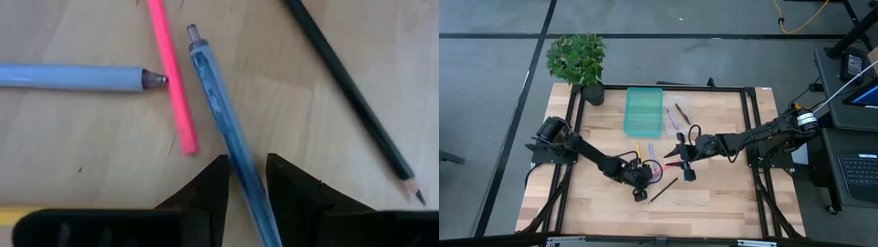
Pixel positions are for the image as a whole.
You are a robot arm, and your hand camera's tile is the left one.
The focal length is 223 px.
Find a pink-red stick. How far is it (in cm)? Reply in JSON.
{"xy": [172, 75], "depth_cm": 9.9}
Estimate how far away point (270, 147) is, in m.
0.103
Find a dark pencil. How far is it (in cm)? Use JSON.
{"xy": [353, 92], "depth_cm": 11.4}
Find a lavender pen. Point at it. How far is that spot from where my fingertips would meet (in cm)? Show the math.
Where the fingertips would meet: at (241, 164), depth ≈ 11.0 cm
Lavender pen: at (72, 77), depth ≈ 9.3 cm
Ahead = object depth - fingertip depth = 9.3 - 11.0 = -1.7 cm
Right of the fingertips ≈ -7.3 cm
Down from the fingertips ≈ -3.9 cm
Total distance = √(ahead² + right² + down²) = √((-1.7)² + (-7.3)² + (-3.9)²) = 8.4 cm
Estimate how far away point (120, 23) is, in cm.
10.4
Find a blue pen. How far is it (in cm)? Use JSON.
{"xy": [222, 120], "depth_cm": 9.7}
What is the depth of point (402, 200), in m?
0.109
